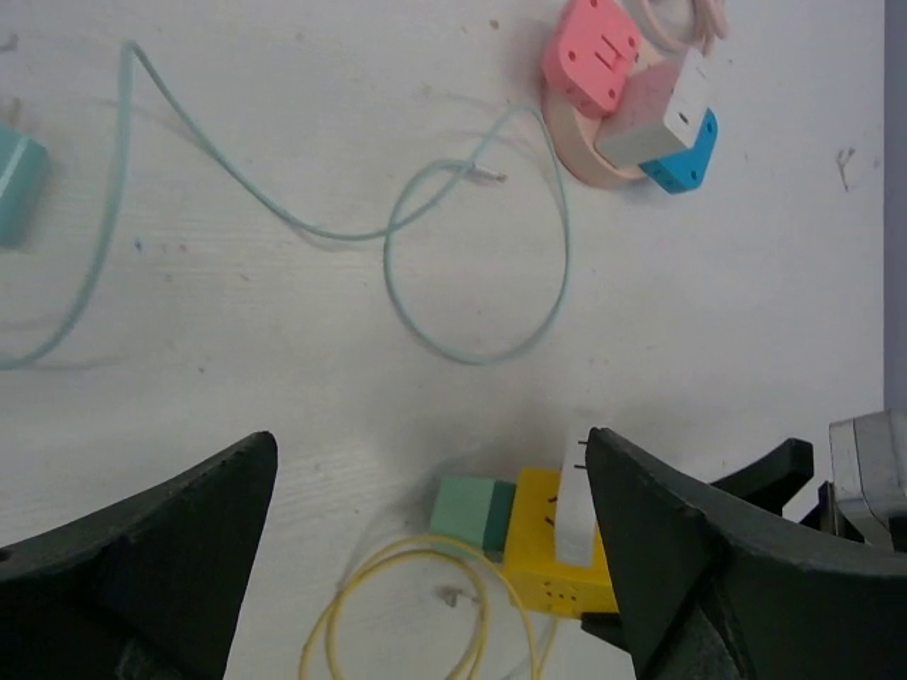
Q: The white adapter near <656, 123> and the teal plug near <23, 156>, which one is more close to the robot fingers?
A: The teal plug
